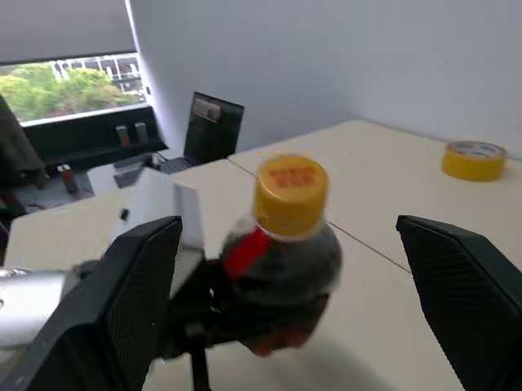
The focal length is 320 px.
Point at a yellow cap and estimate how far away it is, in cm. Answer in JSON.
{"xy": [290, 195], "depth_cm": 10.4}
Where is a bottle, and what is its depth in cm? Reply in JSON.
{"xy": [281, 256], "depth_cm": 12.5}
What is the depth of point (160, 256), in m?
0.084
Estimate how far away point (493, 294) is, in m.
0.062
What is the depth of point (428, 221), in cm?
9.1
